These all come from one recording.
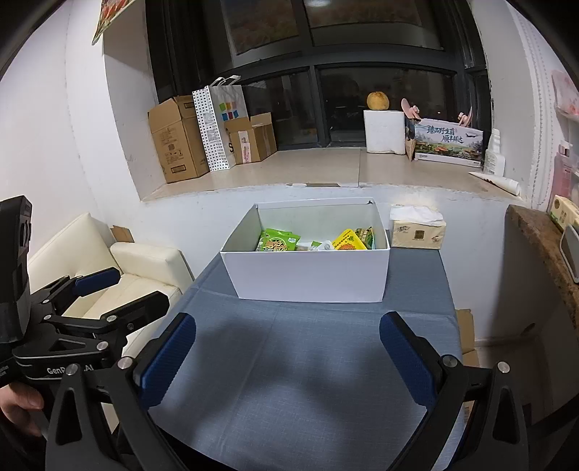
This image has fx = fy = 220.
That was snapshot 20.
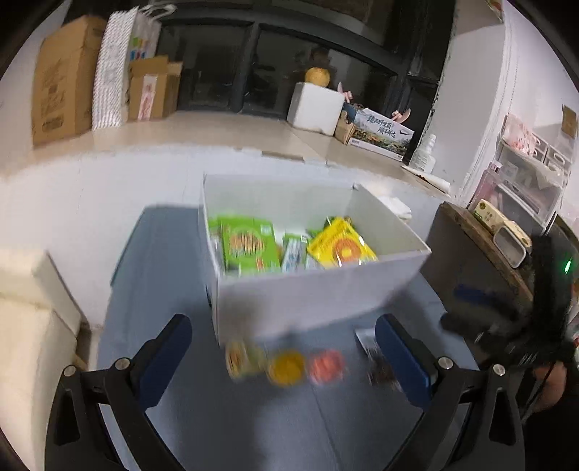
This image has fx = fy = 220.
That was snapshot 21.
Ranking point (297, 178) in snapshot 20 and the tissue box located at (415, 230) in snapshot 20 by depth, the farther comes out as point (297, 178) in snapshot 20.
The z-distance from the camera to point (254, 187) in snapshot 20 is 63 centimetres.
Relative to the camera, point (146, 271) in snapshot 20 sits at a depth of 98 centimetres.
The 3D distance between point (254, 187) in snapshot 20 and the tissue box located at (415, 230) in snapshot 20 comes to 45 centimetres.
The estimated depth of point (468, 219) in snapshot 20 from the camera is 45 centimetres.
